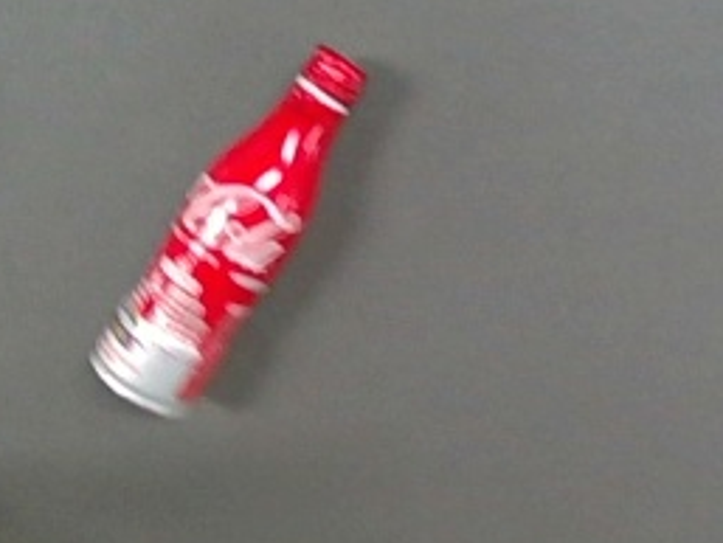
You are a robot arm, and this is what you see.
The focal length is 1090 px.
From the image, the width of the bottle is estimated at 53 mm.
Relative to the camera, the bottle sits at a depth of 490 mm.
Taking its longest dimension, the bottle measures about 185 mm.
